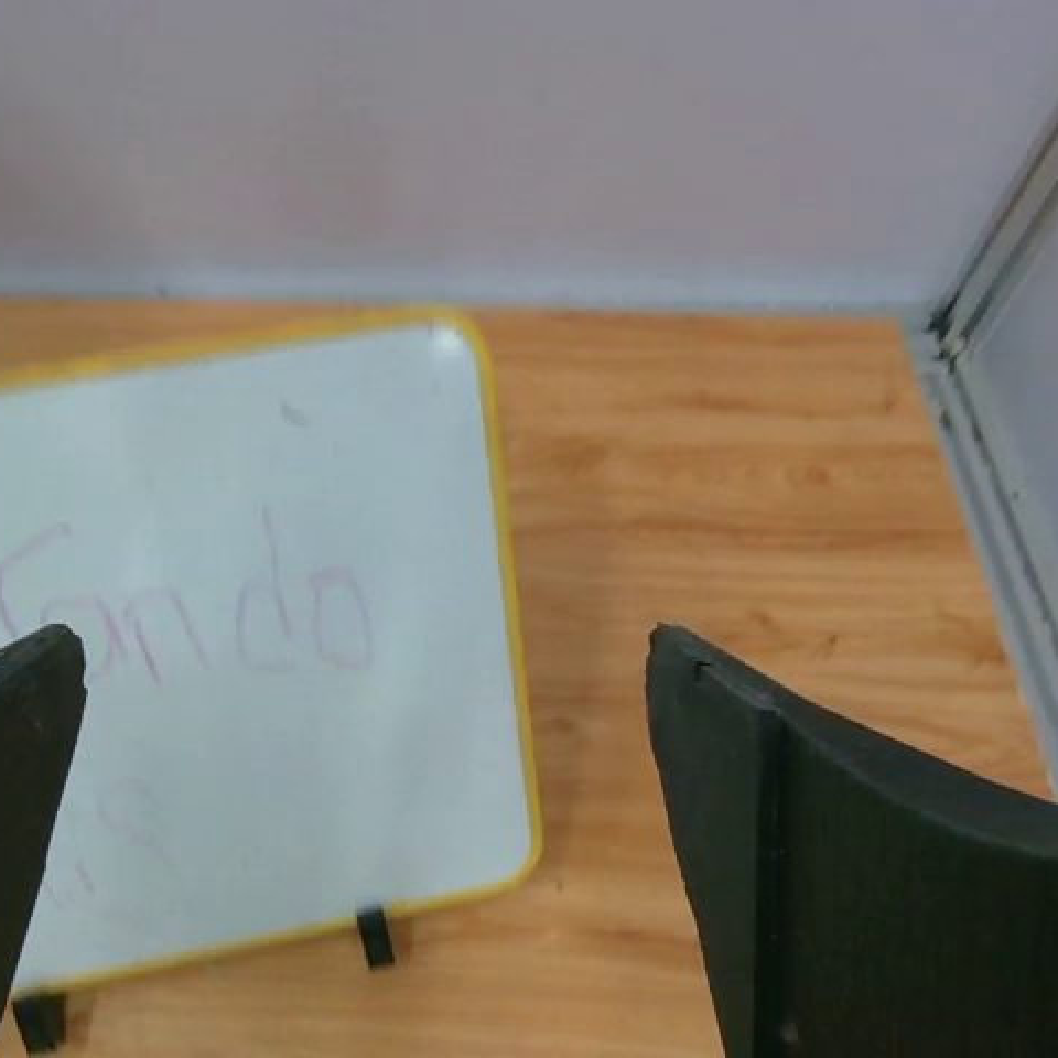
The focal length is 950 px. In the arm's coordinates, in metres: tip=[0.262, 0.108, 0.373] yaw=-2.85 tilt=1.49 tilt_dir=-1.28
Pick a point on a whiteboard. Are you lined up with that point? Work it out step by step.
Whiteboard: at (137, 510)
Going straight down, the gripper lands at: (413, 1020)
Error right in the image ≈ -0.103 m
Error up in the image ≈ 0.151 m
Image right, in the arm's axes = (cos(yaw), sin(yaw)) = (cos(-2.85), sin(-2.85)) = (-0.958, -0.287)
Image up, in the arm's axes = (-sin(yaw), cos(yaw)) = (0.287, -0.958)
Move = error right × image right + error up × image up = -0.103 × (-0.958, -0.287) + 0.151 × (0.287, -0.958) = (0.142, -0.115) m
Goal = tip + move = (0.262, 0.108) + (0.142, -0.115) = (0.404, -0.007) m
Distance to move = √(0.142² + (-0.115)²) = 0.183 m
Lined up (within 0.02 m)? 0.183 ≥ 0.02, so no
